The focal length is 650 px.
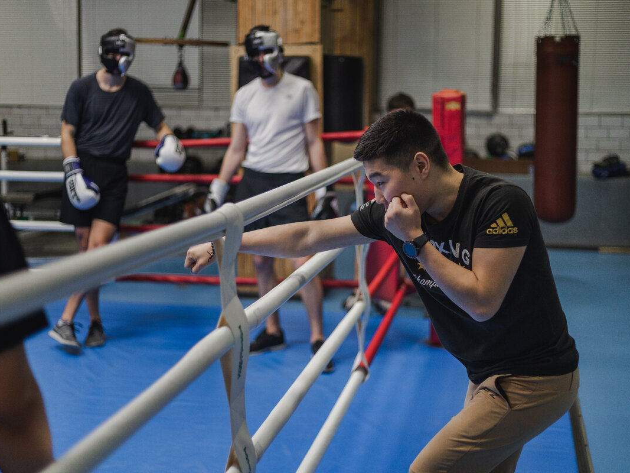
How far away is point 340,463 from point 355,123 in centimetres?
289

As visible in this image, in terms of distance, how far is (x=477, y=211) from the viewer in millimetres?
1427

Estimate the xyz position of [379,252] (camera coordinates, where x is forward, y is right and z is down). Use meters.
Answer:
(4.50, 0.45, 0.11)

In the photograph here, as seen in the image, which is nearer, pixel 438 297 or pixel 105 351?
pixel 438 297

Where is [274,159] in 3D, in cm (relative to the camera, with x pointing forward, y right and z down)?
(368, -23, -43)

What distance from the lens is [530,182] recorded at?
7321mm

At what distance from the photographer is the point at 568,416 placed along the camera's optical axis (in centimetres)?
282

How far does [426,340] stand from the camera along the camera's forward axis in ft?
12.6

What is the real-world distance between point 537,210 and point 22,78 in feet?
23.8

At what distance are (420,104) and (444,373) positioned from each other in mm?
6360

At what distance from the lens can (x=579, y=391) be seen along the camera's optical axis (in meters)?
3.14

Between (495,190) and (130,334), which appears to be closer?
(495,190)

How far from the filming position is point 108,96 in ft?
12.5

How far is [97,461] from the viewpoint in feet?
2.56

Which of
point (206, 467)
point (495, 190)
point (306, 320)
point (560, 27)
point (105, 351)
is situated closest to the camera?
point (495, 190)

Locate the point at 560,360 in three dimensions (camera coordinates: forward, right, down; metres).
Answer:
(1.49, 0.57, 0.29)

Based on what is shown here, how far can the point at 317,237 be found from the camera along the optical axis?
171 cm

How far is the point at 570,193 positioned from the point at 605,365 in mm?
2385

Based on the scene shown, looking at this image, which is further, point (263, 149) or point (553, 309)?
point (263, 149)

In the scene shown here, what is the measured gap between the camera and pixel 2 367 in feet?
2.62

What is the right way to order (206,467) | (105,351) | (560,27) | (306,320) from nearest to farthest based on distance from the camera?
1. (206,467)
2. (105,351)
3. (306,320)
4. (560,27)

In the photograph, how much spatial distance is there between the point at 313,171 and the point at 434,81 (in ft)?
18.4

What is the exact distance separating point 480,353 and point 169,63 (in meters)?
8.65
